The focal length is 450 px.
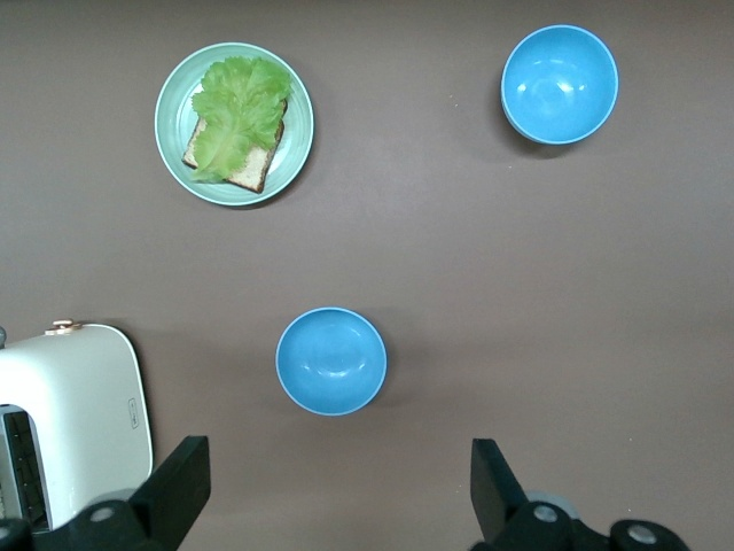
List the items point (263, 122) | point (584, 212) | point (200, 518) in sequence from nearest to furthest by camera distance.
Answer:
point (263, 122)
point (584, 212)
point (200, 518)

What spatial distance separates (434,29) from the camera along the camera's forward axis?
556mm

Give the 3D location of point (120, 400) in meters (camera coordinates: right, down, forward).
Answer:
(-0.307, 0.147, 0.543)

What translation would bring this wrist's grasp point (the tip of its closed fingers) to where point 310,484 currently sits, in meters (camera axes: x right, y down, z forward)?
(-0.072, 0.218, 0.442)

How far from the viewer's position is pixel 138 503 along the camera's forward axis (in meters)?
0.114

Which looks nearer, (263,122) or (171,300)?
(263,122)

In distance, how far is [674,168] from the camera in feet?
1.842

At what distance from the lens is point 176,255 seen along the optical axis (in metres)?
0.586

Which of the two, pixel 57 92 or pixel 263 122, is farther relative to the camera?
pixel 57 92

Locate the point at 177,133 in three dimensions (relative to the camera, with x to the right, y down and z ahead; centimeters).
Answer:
(-24.5, -18.6, 56.0)

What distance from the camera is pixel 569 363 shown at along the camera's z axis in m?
0.584

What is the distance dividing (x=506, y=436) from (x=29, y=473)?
22.11 inches

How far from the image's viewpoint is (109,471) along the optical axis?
0.506 metres

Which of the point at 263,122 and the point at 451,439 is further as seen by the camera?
the point at 451,439

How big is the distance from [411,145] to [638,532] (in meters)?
0.525

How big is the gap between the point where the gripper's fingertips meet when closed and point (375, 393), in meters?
0.383

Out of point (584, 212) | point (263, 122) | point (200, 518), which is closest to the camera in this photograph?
point (263, 122)

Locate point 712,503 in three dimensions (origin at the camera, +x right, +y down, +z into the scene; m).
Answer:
(0.460, 0.299, 0.594)

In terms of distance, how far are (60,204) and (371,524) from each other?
600 millimetres

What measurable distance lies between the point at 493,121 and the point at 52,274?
617 millimetres

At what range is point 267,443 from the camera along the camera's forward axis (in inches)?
23.76

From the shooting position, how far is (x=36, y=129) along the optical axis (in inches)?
22.74

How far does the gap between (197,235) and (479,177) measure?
375 mm

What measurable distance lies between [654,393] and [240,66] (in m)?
0.677

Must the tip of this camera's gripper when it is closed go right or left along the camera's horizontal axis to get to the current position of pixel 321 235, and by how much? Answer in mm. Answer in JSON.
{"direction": "left", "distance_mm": 53}

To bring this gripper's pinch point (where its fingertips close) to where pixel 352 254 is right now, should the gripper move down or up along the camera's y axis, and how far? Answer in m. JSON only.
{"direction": "up", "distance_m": 0.096}

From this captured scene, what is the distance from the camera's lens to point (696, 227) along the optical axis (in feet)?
1.859
